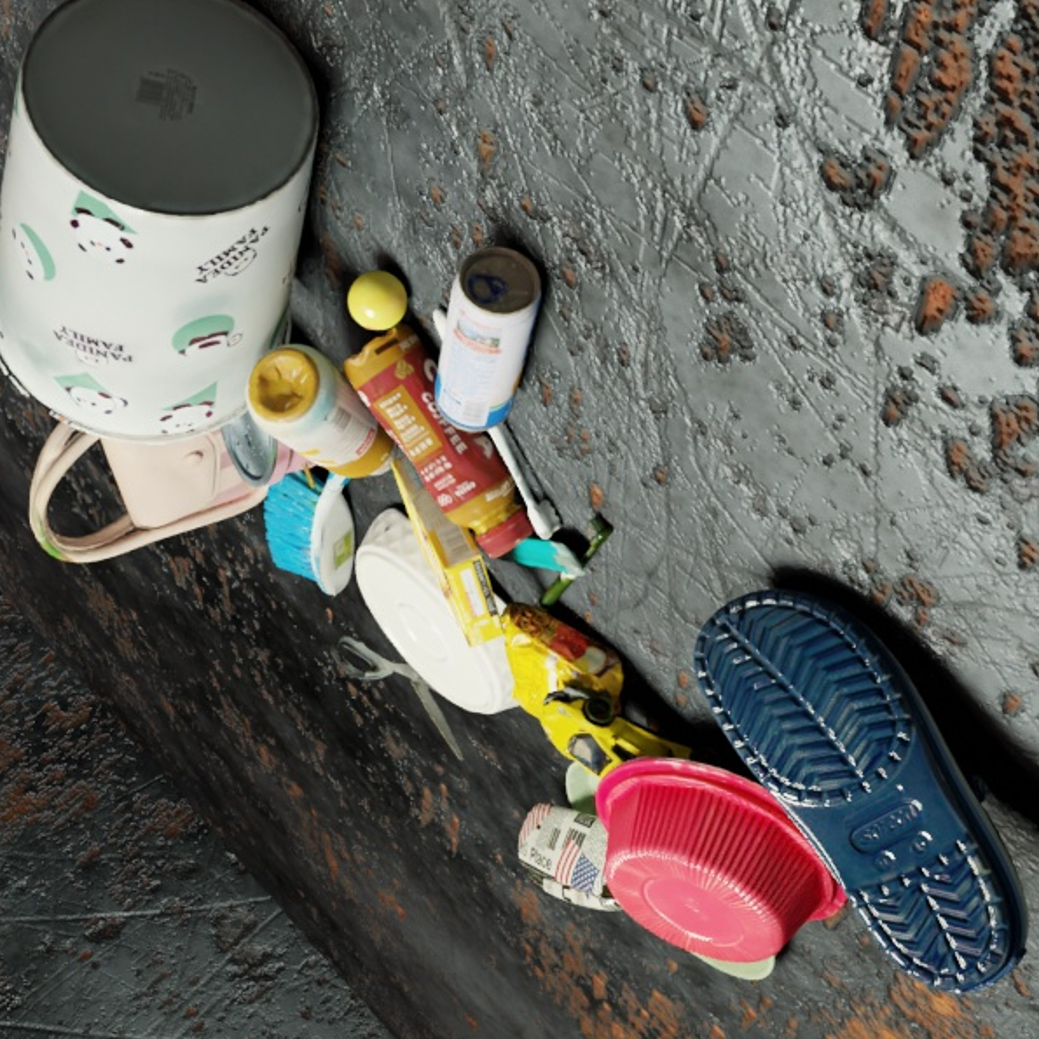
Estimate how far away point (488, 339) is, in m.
0.970
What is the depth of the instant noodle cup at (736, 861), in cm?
114.0
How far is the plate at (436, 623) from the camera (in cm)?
136.9
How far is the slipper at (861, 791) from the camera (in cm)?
90.7
